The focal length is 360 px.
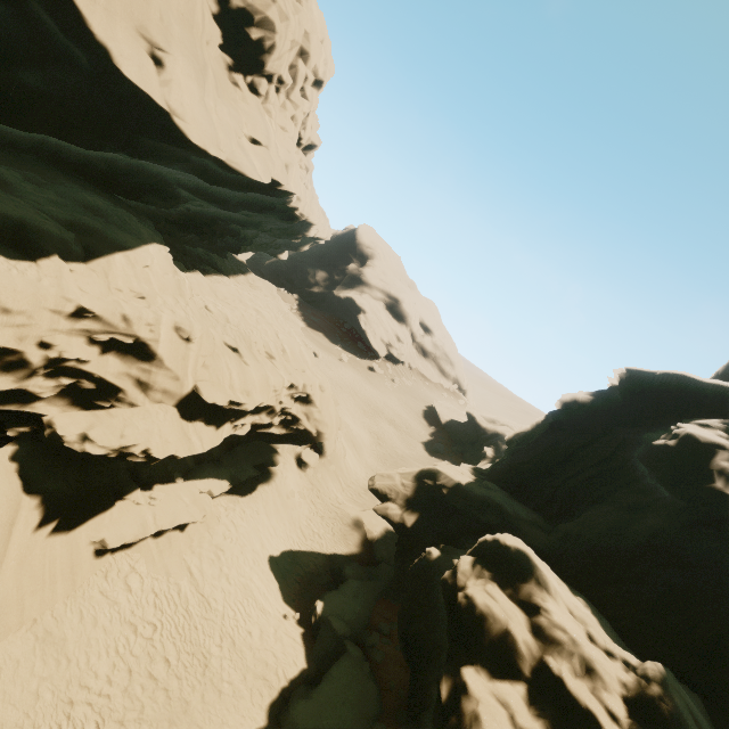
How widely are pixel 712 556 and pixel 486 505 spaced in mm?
8447

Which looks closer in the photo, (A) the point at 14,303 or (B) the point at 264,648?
(A) the point at 14,303

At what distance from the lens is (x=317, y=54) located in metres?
16.1

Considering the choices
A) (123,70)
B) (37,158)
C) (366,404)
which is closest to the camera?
(123,70)

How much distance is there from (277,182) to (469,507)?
16.9 meters

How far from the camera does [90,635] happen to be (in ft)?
34.9

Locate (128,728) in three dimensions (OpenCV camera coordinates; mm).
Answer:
(-6216, 9571, 9586)

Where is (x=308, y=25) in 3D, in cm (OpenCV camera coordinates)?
(-252, -1514, 1628)

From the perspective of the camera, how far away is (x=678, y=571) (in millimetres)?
11617

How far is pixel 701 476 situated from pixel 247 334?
63.2 ft

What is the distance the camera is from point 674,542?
11.8 m

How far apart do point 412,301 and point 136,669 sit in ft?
217

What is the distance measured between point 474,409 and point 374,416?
14.1 meters

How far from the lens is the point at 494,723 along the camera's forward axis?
7.73 m

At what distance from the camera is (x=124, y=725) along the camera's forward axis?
31.6 ft

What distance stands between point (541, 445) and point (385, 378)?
3678cm

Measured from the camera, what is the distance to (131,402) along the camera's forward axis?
12.3 metres

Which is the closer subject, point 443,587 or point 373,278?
point 443,587

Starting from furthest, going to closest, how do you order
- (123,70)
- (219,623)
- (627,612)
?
1. (219,623)
2. (627,612)
3. (123,70)

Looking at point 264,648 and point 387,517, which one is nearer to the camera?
point 264,648

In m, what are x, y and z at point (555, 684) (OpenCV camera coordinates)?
(4.46, 7.47, 8.52)

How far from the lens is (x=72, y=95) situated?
818 cm

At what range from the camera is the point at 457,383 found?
244 ft
